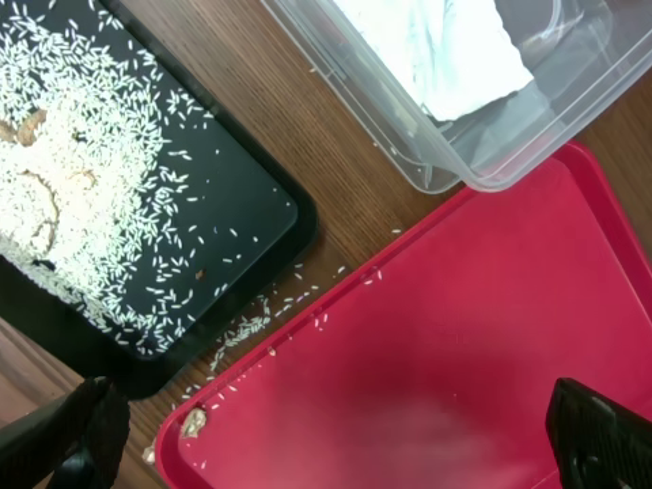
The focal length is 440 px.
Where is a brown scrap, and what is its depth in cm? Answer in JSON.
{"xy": [35, 117], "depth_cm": 27.9}
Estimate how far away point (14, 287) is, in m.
0.29
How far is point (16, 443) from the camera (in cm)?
6.5
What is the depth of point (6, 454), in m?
0.06
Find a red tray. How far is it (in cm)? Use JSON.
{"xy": [507, 300], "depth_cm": 36.6}
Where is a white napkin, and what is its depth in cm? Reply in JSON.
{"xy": [440, 42], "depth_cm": 29.4}
